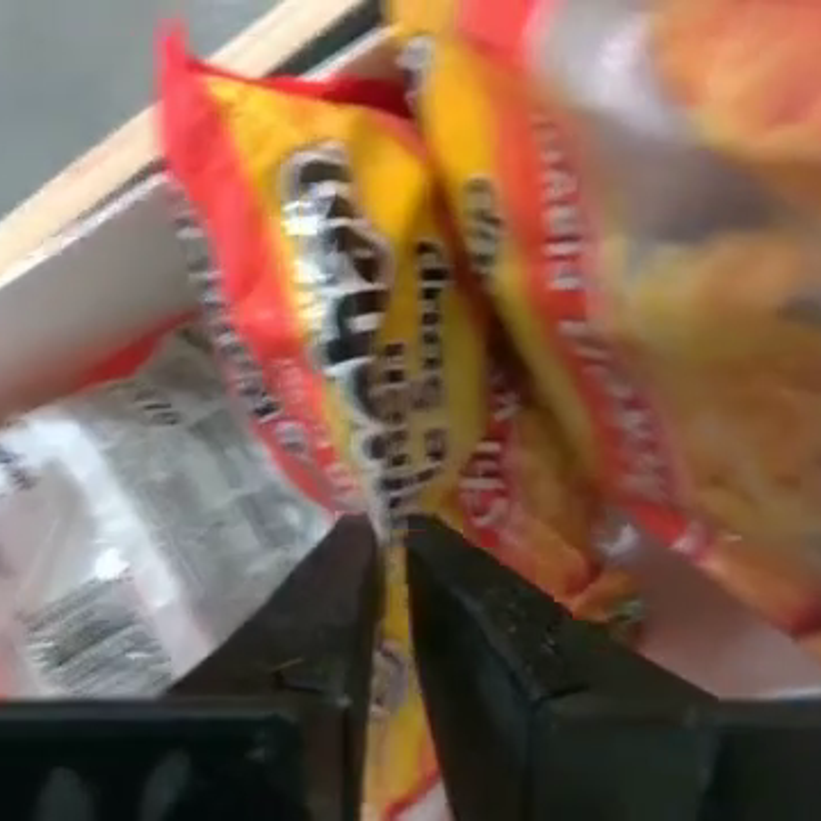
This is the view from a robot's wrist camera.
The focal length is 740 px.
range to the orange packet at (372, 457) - 11 cm.
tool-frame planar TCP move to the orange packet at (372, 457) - Left 0 cm; up 1 cm.
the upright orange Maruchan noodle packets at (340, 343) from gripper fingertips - 3 cm.
